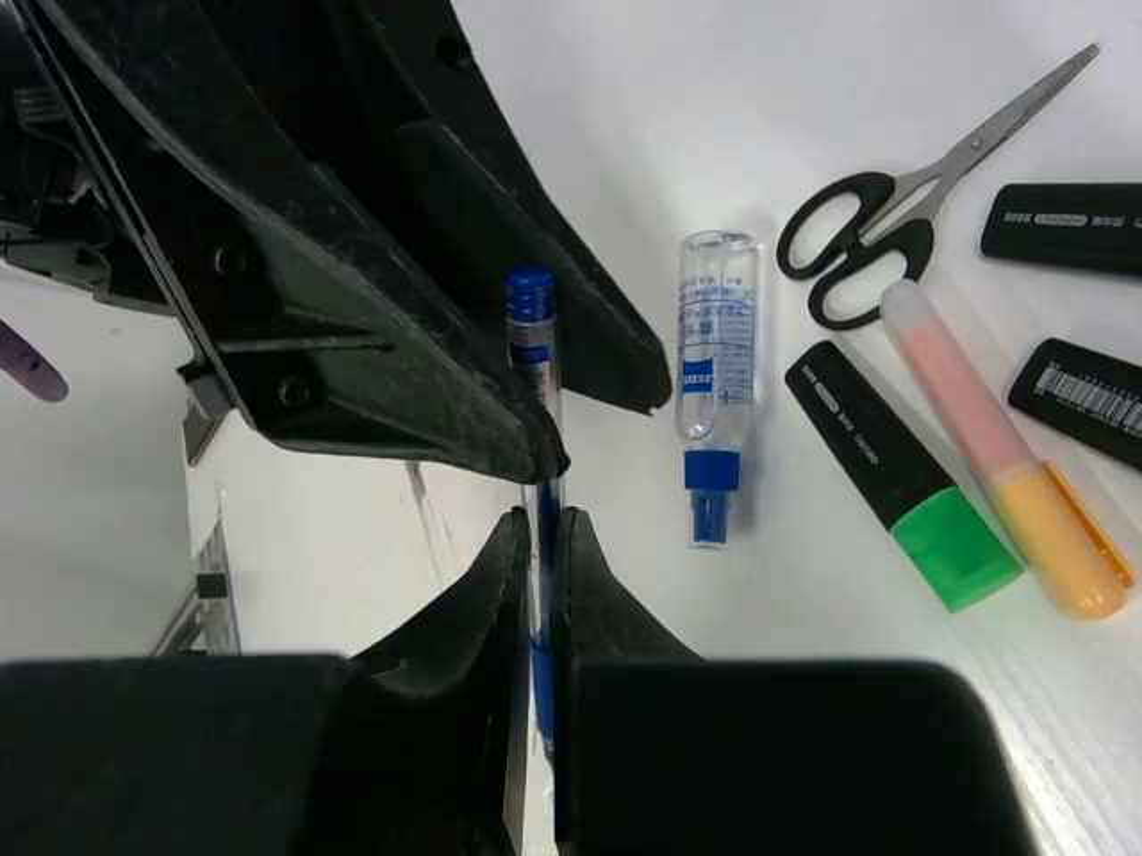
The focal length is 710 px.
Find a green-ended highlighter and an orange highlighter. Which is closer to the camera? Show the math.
Green-ended highlighter: pixel (925, 512), depth ≈ 22.7 cm
Orange highlighter: pixel (1084, 575), depth ≈ 19.2 cm
Comparison: 19.2 < 22.7
Answer: orange highlighter
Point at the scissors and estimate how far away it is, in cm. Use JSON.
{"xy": [882, 191], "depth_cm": 26.1}
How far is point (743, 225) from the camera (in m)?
0.311
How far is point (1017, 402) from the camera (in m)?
0.216
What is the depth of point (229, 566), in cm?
80.2
